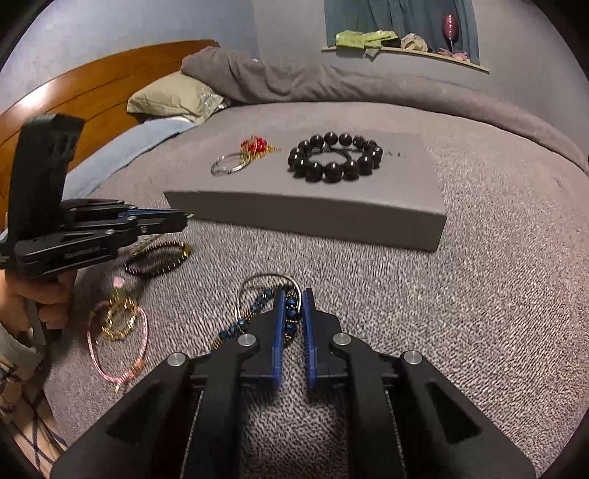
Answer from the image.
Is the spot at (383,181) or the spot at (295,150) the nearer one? spot at (383,181)
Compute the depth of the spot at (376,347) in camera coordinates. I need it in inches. 4.1
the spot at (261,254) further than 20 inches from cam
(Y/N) N
